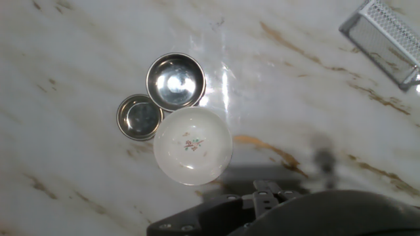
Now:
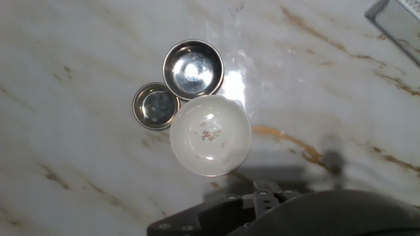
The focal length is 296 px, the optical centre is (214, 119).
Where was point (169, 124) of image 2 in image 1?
[153, 134]
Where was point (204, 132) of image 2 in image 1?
[187, 142]
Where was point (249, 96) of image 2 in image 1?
[231, 106]
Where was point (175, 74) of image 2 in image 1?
[158, 86]
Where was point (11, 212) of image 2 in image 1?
out of view
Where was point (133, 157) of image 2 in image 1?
[118, 167]
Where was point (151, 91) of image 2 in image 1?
[134, 103]
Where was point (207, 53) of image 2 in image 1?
[189, 66]
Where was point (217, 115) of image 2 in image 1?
[199, 126]
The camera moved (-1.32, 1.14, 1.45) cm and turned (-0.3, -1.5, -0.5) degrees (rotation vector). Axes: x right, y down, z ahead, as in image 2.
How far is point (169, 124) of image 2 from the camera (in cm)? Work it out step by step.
Match in image 1: (153, 134)
Lens distortion: small
Corrected for the turn = (153, 134) rotated by (0.3, 1.5, 0.5) degrees = (161, 132)
Shift in x = 161 - 169 = -8 px, too small to triangulate
Estimated depth: about 38.5 cm
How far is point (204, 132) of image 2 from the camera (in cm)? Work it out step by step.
Match in image 1: (187, 142)
Lens distortion: small
Corrected for the turn = (187, 142) rotated by (0.3, 1.5, 0.5) degrees = (195, 140)
Shift in x = 195 - 204 = -9 px, too small to triangulate
Estimated depth: about 38.1 cm
